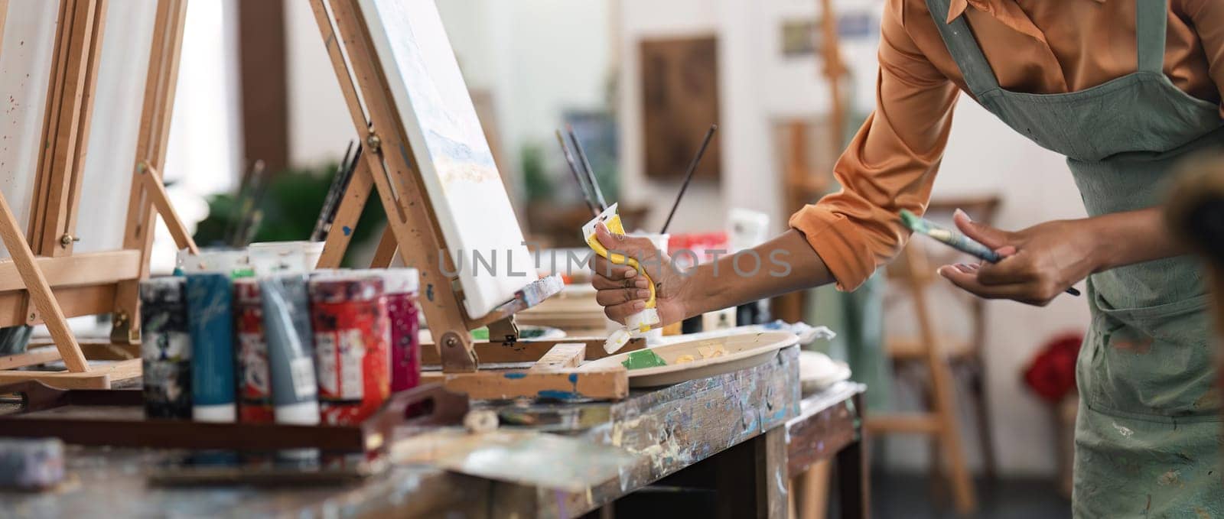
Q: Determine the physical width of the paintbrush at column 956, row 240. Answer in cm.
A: 1.6 centimetres
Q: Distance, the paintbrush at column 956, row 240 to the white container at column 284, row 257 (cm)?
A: 69.4 centimetres
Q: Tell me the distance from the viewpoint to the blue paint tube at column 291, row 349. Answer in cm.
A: 164.4 centimetres
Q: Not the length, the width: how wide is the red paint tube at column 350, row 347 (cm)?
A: 7.3 centimetres
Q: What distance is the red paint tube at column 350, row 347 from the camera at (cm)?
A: 167.5 centimetres
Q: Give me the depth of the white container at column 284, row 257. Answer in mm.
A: 1783 millimetres
